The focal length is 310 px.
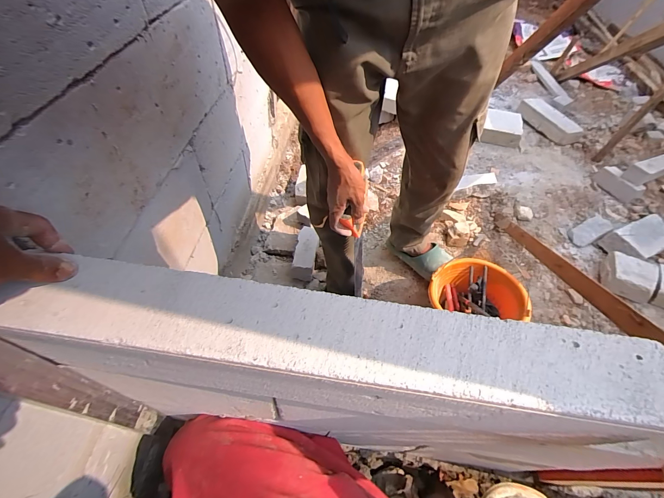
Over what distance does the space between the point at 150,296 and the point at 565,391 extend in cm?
35.4

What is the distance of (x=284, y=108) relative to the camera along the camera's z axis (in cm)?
148.7

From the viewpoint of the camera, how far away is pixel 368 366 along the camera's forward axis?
0.25 metres

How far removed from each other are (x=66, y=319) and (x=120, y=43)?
380 millimetres

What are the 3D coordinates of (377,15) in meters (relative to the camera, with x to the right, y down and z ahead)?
(0.062, -0.320, 0.420)

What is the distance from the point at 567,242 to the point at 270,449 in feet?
4.08

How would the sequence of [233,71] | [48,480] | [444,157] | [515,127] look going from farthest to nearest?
[515,127] → [233,71] → [444,157] → [48,480]

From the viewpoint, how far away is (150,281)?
0.28 meters

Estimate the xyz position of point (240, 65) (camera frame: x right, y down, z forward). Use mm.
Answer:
(-253, -504, 841)

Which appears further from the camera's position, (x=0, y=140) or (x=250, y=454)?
(x=250, y=454)

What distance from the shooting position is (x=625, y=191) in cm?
132.8

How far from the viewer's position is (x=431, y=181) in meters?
0.69

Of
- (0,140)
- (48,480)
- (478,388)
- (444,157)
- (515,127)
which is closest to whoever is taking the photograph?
(478,388)

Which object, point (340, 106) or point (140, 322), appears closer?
point (140, 322)

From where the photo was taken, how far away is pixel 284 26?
0.42m

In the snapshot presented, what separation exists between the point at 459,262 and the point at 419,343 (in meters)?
0.72

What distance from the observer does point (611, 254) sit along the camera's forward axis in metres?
1.08

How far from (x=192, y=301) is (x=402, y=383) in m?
0.19

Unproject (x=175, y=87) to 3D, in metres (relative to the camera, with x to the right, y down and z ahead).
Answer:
(-0.285, -0.295, 0.560)

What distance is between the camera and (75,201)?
38.1cm

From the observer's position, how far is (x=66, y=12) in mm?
334

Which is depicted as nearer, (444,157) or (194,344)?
(194,344)

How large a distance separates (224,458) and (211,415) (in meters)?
0.09
